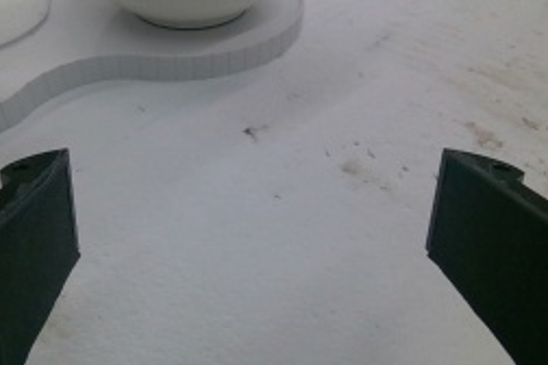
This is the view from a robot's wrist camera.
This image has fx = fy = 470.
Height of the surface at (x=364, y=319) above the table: 0 centimetres
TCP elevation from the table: 6 centimetres
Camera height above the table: 15 centimetres
